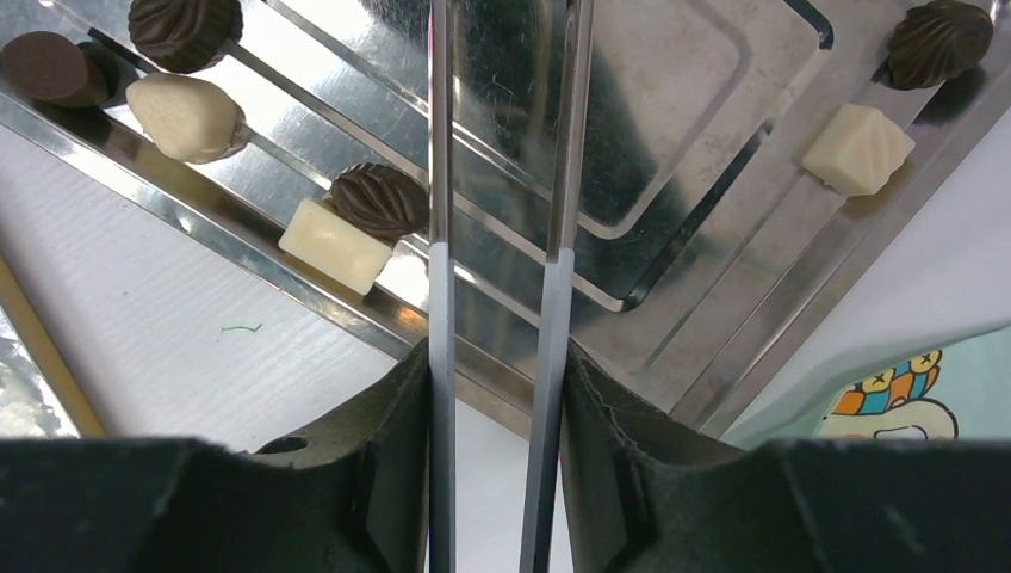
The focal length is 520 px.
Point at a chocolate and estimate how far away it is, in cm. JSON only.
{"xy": [377, 197], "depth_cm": 18.2}
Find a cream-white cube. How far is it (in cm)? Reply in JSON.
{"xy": [861, 148], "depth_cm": 18.4}
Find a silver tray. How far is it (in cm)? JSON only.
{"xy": [725, 250], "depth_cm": 20.7}
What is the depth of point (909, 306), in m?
0.218
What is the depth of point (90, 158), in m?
0.180
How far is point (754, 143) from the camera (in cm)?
19.7
